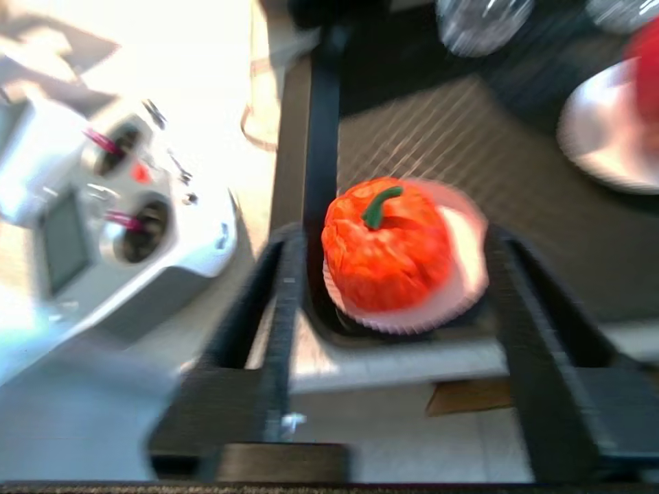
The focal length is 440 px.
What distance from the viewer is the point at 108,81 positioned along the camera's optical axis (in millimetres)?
486

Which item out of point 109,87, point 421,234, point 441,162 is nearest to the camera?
point 421,234

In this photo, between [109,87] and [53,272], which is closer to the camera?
[53,272]

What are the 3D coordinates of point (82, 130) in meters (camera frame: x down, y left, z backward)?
(-0.094, 0.197, -0.364)

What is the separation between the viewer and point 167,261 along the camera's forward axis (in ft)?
0.886

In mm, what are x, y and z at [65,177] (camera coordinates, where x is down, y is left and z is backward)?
(-55, 206, -355)

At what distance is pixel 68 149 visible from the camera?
0.362 metres

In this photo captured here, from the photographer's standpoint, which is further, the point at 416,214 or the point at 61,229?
the point at 61,229

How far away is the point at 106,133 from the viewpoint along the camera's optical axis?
348mm

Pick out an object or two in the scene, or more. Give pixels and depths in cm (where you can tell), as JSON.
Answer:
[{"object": "small white dish", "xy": [458, 274], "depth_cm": 23.7}, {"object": "bumpy red-orange tomato-like fruit", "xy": [388, 251], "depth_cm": 21.7}, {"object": "white remote controller", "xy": [88, 219], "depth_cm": 31.9}, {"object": "dark tabletop", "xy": [603, 261], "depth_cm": 23.9}, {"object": "silver plate", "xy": [609, 158]}]

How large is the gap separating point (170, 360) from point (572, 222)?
0.911 ft

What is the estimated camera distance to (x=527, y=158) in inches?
11.06

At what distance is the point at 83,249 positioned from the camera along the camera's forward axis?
1.015ft

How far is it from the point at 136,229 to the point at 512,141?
255 millimetres

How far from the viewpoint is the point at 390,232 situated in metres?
0.220

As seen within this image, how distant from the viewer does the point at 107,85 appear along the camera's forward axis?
48.2 cm

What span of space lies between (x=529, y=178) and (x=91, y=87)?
444 mm

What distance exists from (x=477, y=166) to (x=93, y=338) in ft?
0.912
